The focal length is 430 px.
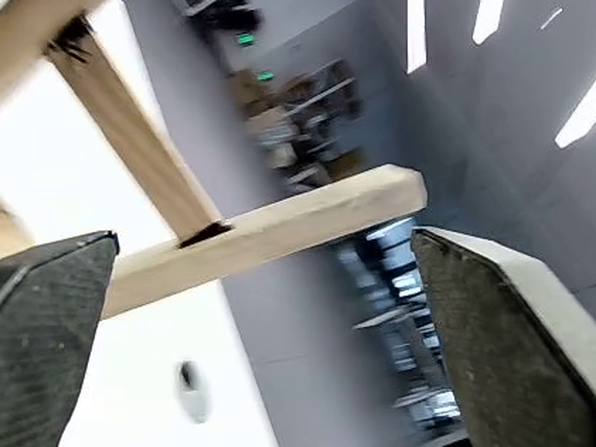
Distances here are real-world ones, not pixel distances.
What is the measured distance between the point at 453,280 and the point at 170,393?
0.349 meters

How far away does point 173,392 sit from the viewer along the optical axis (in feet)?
1.238

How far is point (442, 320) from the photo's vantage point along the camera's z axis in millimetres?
94

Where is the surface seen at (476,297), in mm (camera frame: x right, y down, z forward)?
(30, 13, 77)

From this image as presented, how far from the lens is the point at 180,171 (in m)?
0.160

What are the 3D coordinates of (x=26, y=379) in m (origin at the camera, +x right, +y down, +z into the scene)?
(-0.042, 0.025, 0.064)

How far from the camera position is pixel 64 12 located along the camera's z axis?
0.141 metres

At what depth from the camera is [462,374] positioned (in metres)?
0.086

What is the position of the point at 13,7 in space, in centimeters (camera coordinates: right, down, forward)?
(-9.9, -7.5, 13.9)

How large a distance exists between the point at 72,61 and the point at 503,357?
0.521 feet

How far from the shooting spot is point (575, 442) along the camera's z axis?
0.054m

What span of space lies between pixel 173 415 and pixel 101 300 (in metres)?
0.316

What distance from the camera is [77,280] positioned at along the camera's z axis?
0.078 meters

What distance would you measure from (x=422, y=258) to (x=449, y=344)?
2.0 cm

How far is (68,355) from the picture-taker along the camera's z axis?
0.076 m

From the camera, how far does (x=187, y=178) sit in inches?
6.34
